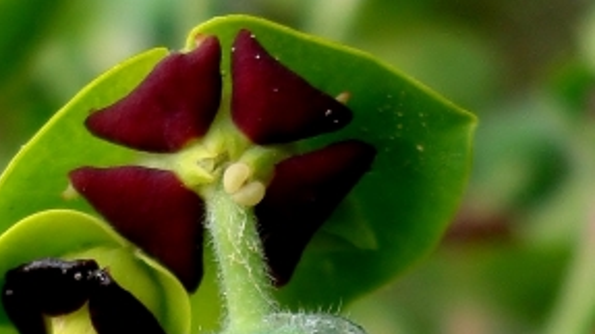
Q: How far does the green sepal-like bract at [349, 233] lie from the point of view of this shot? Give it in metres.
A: I'd say 0.065 m.
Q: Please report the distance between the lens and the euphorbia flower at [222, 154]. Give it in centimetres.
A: I'd estimate 6.1 cm.
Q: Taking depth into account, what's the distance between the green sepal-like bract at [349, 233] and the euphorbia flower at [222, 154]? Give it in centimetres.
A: Looks like 0.6 cm.
